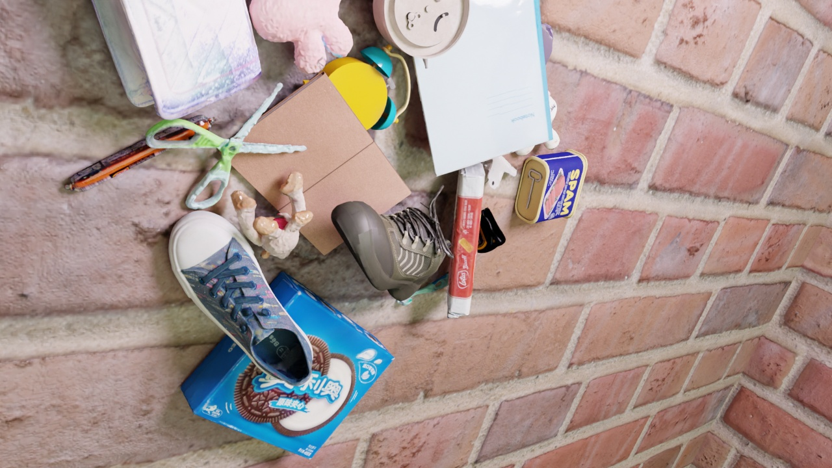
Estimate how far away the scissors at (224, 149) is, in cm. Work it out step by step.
Opposite edges: (145, 137), (282, 85)
Real size across the view ≈ 15.2 cm
Size in pixels = √((282 - 145)² + (137 - 85)²) = 147 px
Focal length ≈ 600 px
Distance from the camera = focal length × real size / size in pixels = 600 × 15.2 / 147 = 62.0 cm
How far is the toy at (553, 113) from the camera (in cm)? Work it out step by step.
Opposite edges: (550, 92), (515, 153)
Real size across the view ≈ 10.6 cm
Size in pixels = √((550 - 515)² + (153 - 92)²) = 70 px
Distance from the camera = focal length × real size / size in pixels = 600 × 10.6 / 70 = 90.9 cm
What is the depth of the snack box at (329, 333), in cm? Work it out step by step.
Opposite edges: (336, 308), (233, 430)
Real size across the view ≈ 21.8 cm
Size in pixels = √((336 - 233)² + (430 - 308)²) = 160 px
Distance from the camera = focal length × real size / size in pixels = 600 × 21.8 / 160 = 81.8 cm
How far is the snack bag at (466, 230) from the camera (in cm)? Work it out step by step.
Opposite edges: (473, 165), (456, 317)
Real size across the view ≈ 22.6 cm
Size in pixels = √((473 - 456)² + (317 - 165)²) = 153 px
Distance from the camera = focal length × real size / size in pixels = 600 × 22.6 / 153 = 88.6 cm
